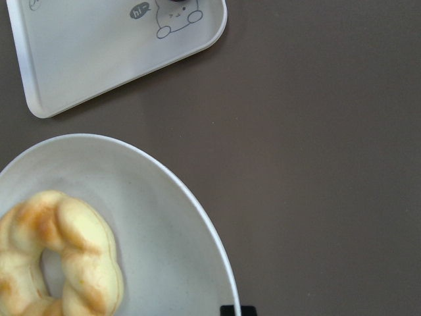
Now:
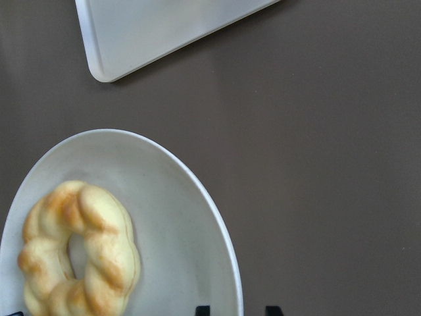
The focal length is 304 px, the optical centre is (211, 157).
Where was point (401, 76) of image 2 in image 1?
[307, 134]
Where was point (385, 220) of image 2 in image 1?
[292, 269]
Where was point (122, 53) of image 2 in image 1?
[58, 90]
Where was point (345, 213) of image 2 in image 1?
[258, 260]
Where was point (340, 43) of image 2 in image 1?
[254, 97]
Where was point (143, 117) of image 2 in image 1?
hidden
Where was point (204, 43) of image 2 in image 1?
[134, 86]
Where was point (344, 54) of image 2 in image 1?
[257, 109]
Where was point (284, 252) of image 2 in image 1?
hidden
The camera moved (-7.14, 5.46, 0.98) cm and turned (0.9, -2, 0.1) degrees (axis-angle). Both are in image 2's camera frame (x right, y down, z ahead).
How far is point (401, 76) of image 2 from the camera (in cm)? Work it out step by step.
Match in image 1: (307, 134)
Lens distortion: small
Corrected for the turn = (307, 134) rotated by (-0.9, 2, -0.1) degrees = (319, 138)
Shift in x = 319 - 401 = -82 px
Pixels from centre = 319 - 211 = 108 px
Depth = (focal length * move right - pixels from centre * move ahead) / shift = (304 * (-7.14) - 108 * 0.98) / (-82) = (-2170.56 - 105.84) / (-82) = -2276.4 / (-82) = 27.8 cm
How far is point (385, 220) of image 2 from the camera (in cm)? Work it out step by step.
Match in image 1: (292, 269)
Lens distortion: small
Corrected for the turn = (292, 269) rotated by (-0.9, 2, -0.1) degrees = (304, 275)
Shift in x = 304 - 385 = -81 px
Pixels from centre = 304 - 211 = 93 px
Depth = (focal length * move right - pixels from centre * move ahead) / shift = (304 * (-7.14) - 93 * 0.98) / (-81) = (-2170.56 - 91.14) / (-81) = -2261.7 / (-81) = 27.9 cm
